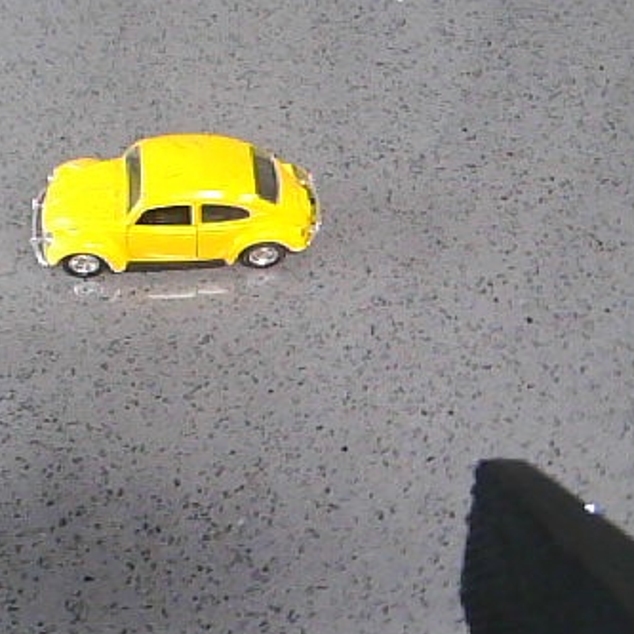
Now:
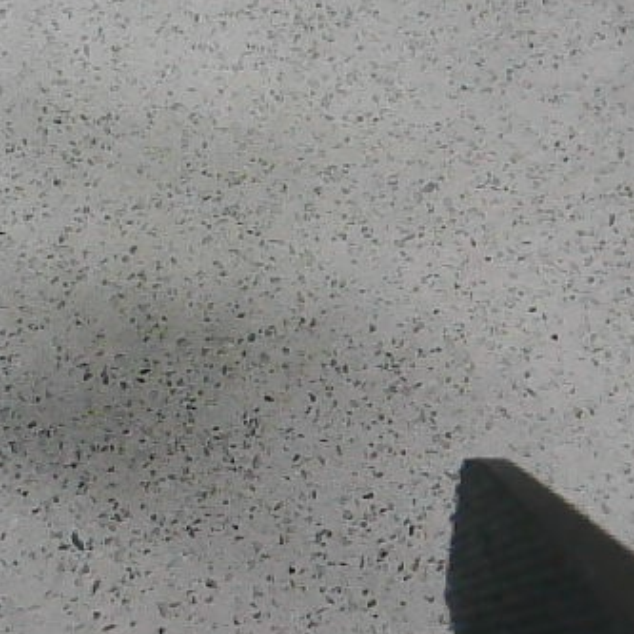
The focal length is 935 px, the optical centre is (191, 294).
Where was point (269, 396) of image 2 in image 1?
[89, 576]
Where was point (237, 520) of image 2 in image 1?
out of view
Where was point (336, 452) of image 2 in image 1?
[162, 614]
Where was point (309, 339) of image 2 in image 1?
[118, 509]
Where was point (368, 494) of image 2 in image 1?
out of view
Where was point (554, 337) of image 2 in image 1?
[345, 449]
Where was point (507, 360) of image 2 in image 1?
[306, 481]
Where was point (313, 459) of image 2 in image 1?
[141, 628]
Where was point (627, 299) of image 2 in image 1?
[402, 397]
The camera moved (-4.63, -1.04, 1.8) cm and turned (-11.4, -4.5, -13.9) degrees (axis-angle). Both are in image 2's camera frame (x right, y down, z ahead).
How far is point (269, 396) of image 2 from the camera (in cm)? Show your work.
Same point in image 1: (89, 576)
Lens distortion: small
Without the rotation = (89, 576) rotated by (11.4, 4.5, 13.9) degrees = (125, 360)
Parallax in x = 125 - 269 = -144 px
Pixels from centre = 125 - 191 = -66 px
Depth = (focal length × move right - pixels from centre × move ahead) / parallax = (935 × (-4.63) - (-66) × 1.8) / (-144) = (-4329.05 - (-118.8)) / (-144) = -4210.25 / (-144) = 29.2 cm
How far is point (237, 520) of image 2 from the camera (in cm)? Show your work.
Same point in image 1: out of view, so can't triangulate
Depth ≈ 27.7 cm
